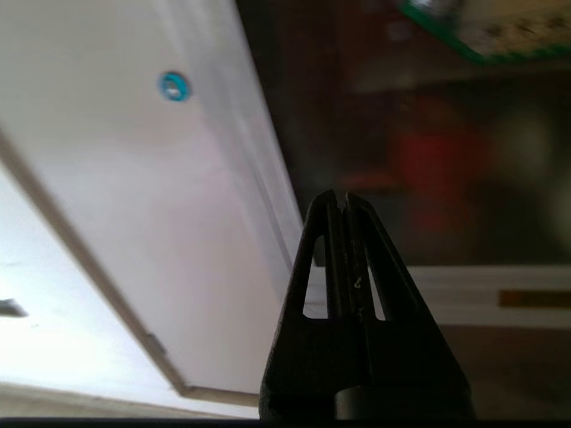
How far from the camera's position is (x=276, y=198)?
468 mm

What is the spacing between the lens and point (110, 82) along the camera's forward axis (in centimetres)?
70.2

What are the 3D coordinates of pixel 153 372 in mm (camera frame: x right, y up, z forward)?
(-442, -532, 1320)

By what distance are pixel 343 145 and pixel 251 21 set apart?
0.147m

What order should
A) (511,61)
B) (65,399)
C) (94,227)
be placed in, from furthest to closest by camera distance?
(65,399), (94,227), (511,61)

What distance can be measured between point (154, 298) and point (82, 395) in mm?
898

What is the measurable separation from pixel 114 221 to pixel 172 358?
1.909 feet

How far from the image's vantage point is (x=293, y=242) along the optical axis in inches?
19.75

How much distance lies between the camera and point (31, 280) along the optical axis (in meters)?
1.165

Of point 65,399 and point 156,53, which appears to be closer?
point 156,53

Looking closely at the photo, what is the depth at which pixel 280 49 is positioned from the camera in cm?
35.8

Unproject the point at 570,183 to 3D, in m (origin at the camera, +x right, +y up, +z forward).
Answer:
(0.279, 0.030, 0.360)

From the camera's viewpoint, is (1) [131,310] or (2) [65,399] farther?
(2) [65,399]

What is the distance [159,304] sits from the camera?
3.635 feet

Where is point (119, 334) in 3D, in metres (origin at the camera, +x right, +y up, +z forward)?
(-0.511, -0.372, 1.220)

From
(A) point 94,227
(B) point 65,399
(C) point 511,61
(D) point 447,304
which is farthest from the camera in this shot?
(B) point 65,399

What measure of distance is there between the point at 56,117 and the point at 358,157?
665 millimetres

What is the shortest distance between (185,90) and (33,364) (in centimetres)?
149.7

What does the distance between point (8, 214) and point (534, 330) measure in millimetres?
1135

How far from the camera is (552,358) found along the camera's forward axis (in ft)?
1.650

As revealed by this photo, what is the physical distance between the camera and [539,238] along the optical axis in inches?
15.97

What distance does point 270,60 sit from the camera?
36.7 centimetres

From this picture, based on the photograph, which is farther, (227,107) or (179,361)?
(179,361)
